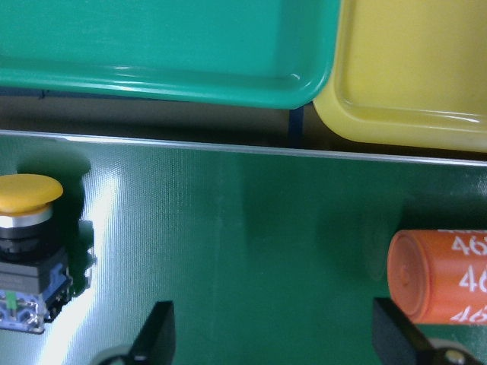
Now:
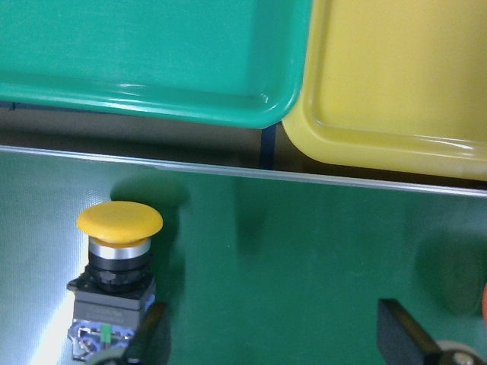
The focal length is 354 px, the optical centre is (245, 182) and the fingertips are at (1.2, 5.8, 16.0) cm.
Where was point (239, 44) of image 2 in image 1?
[268, 26]
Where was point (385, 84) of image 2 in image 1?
[411, 63]
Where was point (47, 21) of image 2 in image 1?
[76, 9]
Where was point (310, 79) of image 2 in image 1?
[339, 60]
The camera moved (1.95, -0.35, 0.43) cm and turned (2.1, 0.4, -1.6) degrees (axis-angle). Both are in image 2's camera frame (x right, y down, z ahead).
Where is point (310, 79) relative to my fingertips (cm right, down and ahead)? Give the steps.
Same point in image 1: (339, 60)
Lens distortion: small
Corrected for the turn = (339, 60) rotated by (-2.1, -0.4, 1.6) degrees = (338, 77)
Parallax in x = 338 - 310 = 28 px
Pixels from centre = 338 - 245 = 93 px
Depth = (focal length · move right - pixels from centre · move ahead) / parallax = (354 · 1.95 - 93 · 0.43) / 28 = (690.3 - 39.99) / 28 = 650.31 / 28 = 23.2 cm
Right of the camera = (x - centre x) · depth / focal length = (310 - 245) · 23.2 / 354 = 4.3 cm
Down from the camera = (y - centre y) · depth / focal length = (79 - 182) · 23.2 / 354 = -6.8 cm
From the fingertips = (right, down, depth) - fingertips = (4.3, -6.8, 23.2) - (1.2, 5.8, 16.0) = (3.1, -12.6, 7.2) cm
Between the fingers? no
